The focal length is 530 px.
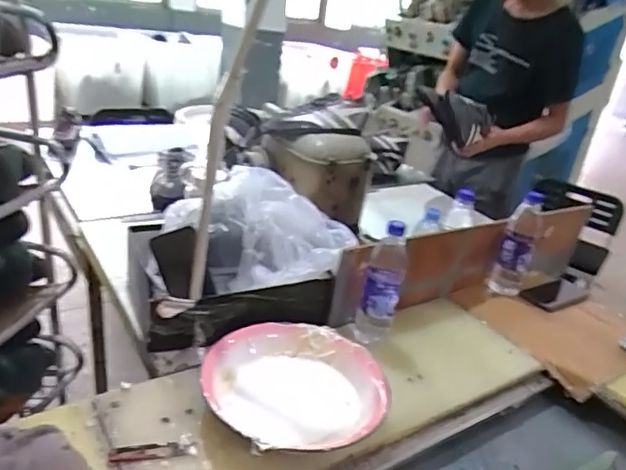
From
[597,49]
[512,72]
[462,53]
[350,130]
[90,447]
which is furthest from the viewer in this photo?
[597,49]

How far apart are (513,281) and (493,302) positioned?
0.216 feet

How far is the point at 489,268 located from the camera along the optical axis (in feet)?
3.715

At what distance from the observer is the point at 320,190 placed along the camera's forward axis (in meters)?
1.052

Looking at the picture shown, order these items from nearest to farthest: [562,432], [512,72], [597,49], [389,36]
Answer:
[562,432] < [512,72] < [597,49] < [389,36]

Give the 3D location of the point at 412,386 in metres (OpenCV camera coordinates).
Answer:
(0.157, 0.239, 0.830)

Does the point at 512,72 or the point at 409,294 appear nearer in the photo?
the point at 409,294

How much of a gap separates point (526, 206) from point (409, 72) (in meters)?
1.403

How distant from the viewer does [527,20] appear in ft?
4.444

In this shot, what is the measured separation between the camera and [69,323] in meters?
1.939

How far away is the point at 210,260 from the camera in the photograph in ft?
2.934

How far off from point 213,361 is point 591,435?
0.617 m

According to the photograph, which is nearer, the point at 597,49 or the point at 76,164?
the point at 76,164

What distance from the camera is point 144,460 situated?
2.109ft

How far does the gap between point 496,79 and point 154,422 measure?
128.2cm

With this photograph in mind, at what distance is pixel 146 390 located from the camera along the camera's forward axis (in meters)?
0.744

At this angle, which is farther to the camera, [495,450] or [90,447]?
[495,450]

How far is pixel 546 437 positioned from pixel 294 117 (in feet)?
2.408

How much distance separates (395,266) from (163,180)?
692mm

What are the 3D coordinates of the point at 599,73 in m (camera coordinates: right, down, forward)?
(1.083, -0.609, 1.984)

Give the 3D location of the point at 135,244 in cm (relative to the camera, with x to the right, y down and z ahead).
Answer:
(-30.8, 1.6, 91.0)

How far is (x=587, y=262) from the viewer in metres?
1.743

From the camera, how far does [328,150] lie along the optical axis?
105.3 centimetres
